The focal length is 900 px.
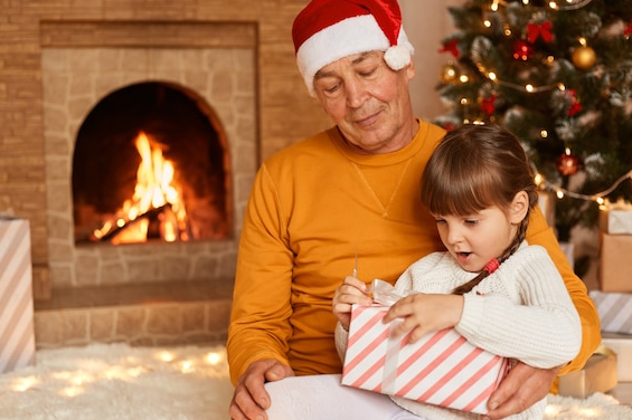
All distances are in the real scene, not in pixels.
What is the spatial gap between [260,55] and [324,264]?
1.94 meters

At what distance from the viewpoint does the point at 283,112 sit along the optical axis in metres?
3.77

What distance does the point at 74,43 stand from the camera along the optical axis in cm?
362

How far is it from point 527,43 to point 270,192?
1.47m

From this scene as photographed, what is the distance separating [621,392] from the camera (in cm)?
262

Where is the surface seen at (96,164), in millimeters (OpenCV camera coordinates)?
(-955, -197, 3907)

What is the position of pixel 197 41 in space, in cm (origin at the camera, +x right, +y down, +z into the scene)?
(-49, -70, 374)

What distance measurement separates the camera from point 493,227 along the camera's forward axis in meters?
1.71

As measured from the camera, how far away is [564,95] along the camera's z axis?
300 cm

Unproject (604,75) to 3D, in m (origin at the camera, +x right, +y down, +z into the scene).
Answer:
(0.95, -0.45, 2.98)

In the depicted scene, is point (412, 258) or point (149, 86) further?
point (149, 86)

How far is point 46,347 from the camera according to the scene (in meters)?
3.27

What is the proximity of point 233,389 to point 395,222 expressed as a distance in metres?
0.93

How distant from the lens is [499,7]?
3.20 meters

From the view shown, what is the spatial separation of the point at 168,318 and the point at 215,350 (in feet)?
1.04

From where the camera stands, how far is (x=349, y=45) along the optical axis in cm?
189

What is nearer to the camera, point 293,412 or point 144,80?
point 293,412

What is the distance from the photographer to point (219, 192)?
3998 mm

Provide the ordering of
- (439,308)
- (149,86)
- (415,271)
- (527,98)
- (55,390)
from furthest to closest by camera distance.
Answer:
(149,86)
(527,98)
(55,390)
(415,271)
(439,308)

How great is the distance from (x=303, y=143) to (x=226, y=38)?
70.9 inches

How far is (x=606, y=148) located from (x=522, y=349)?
5.58ft

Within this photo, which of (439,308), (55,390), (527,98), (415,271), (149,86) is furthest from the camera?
(149,86)

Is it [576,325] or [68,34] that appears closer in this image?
[576,325]
